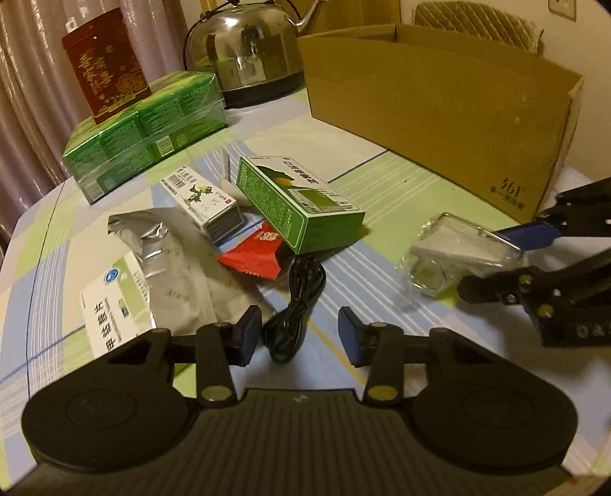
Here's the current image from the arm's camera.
the small white box @ (206, 202) camera distance	253 mm
the red sachet @ (256, 253) observed depth	200 mm
pixel (419, 189) depth	259 mm
silver foil pouch (x, y)	(167, 263)
green box (x, y)	(301, 206)
